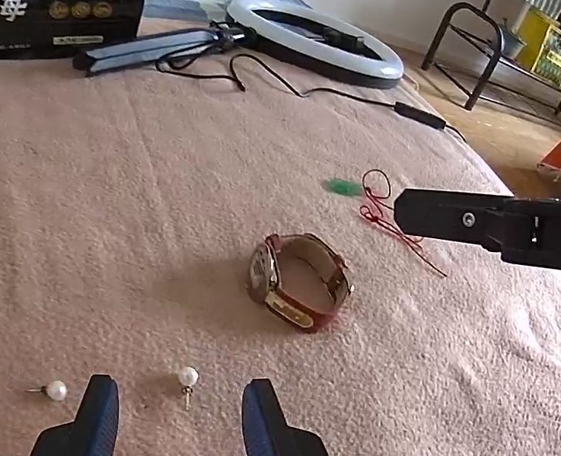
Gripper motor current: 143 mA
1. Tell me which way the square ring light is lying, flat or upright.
The ring light is round, not square; it's lying flat.
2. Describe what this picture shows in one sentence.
A gripper is positioned over a pinkish blanket holding two pearl earrings, a watch with a red strap, and a green pendant on a red cord, with a ring light and its cable behind them.
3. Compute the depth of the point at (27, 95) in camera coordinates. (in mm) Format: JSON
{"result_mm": 326}
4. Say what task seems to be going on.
Possibly picking up a pearl earring
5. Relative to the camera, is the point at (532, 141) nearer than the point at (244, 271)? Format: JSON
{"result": false}
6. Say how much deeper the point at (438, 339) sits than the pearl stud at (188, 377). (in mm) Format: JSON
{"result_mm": 84}
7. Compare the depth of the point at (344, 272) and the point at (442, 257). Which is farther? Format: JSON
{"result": "point at (442, 257)"}
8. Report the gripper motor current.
The gripper motor current is 143 mA.
